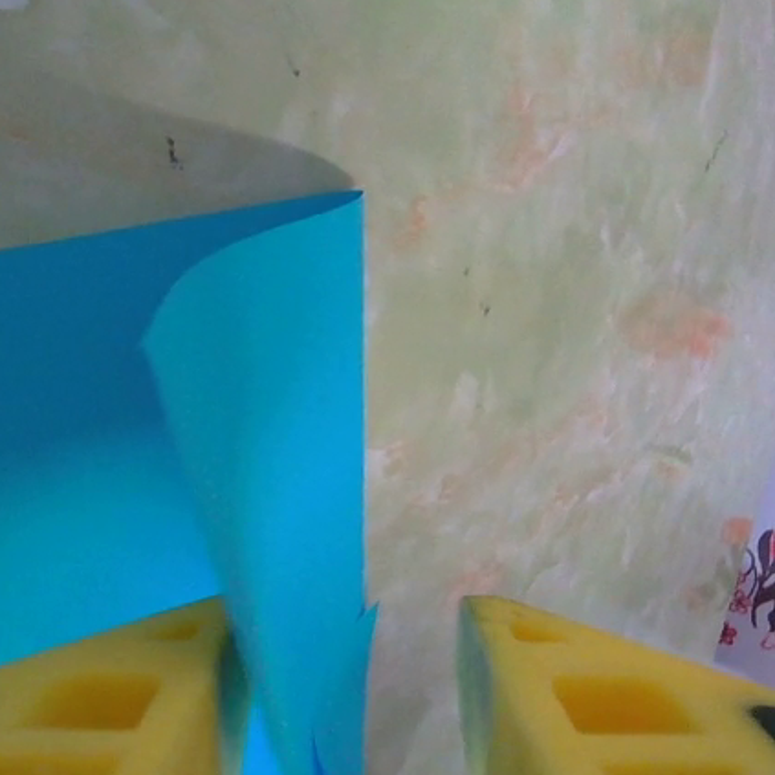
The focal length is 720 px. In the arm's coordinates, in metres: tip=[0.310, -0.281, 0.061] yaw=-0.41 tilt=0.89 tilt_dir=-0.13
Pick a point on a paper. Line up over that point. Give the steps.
Paper: pixel (10, 469)
Where the gripper would land: (156, 483)
Error right in the picture ≈ -0.024 m
Error up in the picture ≈ 0.010 m
Picture right, in the arm's axes = (cos(yaw), sin(yaw)) = (cos(-0.41), sin(-0.41)) = (0.917, -0.399)
Picture up, in the arm's axes = (-sin(yaw), cos(yaw)) = (0.399, 0.917)
Move = error right * picture right + error up * picture up = -0.024 * (0.917, -0.399) + 0.010 * (0.399, 0.917) = (-0.018, 0.019) m
New position = tip + move = (0.310, -0.281) + (-0.018, 0.019) = (0.292, -0.262) m
Length of the move = sqrt((-0.018)^2 + 0.019^2) = 0.026 m
Already lined up (within 0.02 m)? 0.026 >= 0.02, so no
